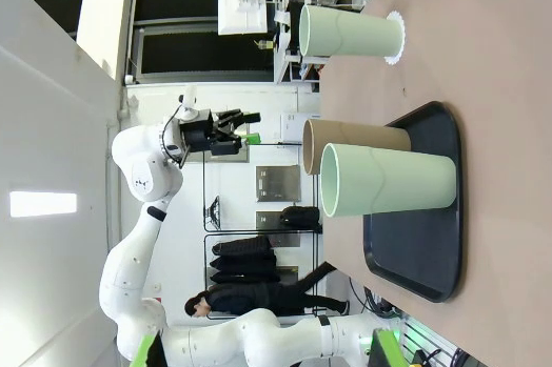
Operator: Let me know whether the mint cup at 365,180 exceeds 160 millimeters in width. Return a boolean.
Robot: False
